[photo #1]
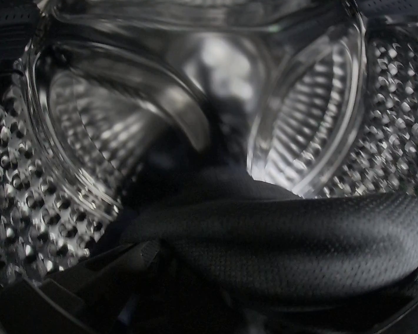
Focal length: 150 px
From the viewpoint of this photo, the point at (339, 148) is 0.213m away.
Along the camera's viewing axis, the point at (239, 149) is 0.171m out.
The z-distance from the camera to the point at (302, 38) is 0.120m.
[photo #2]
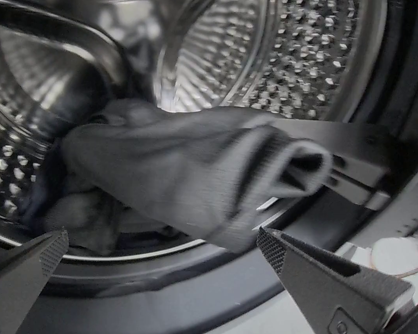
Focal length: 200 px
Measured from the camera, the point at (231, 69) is 0.356m away.
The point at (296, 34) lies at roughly 0.282m from the camera.
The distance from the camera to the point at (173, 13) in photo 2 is 0.212m.
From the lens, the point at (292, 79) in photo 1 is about 0.144m away.
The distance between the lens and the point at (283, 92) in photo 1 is 0.150m.
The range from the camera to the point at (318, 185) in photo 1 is 0.242m.
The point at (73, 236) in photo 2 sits 0.130m from the camera.
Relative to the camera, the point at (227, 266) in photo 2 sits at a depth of 0.181m.
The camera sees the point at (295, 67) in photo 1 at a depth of 0.138m.
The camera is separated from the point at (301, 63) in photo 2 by 0.295m.
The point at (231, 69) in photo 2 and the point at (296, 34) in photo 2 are 0.132m apart.
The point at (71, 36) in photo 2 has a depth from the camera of 0.174m.
